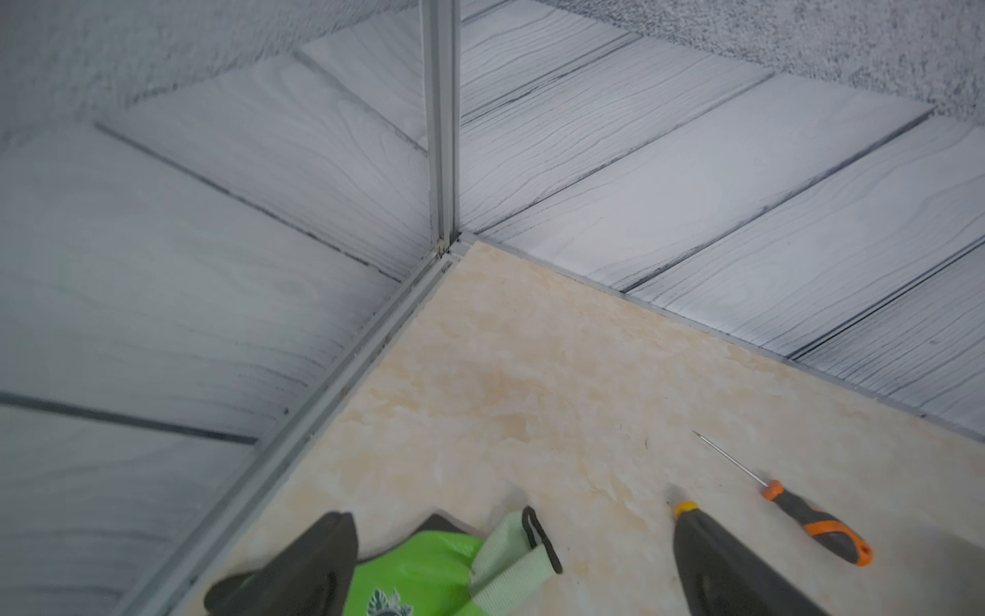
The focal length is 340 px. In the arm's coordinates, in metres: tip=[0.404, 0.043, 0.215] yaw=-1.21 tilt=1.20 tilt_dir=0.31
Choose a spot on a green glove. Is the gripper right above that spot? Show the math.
Green glove: at (415, 560)
Spot straight below the gripper: (468, 599)
Gap right in the picture ≈ -0.039 m
Gap up in the picture ≈ 0.021 m
Picture right, in the arm's axes = (cos(yaw), sin(yaw)) = (cos(-1.21), sin(-1.21)) = (0.353, -0.936)
Picture up, in the arm's axes = (-sin(yaw), cos(yaw)) = (0.936, 0.353)
Move = gap right * picture right + gap up * picture up = -0.039 * (0.353, -0.936) + 0.021 * (0.936, 0.353) = (0.006, 0.044) m
Goal = tip + move = (0.404, 0.043) + (0.006, 0.044) = (0.410, 0.087) m
Distance to move = sqrt(0.006^2 + 0.044^2) = 0.044 m
Lined up (within 0.02 m)? 0.044 >= 0.02, so no
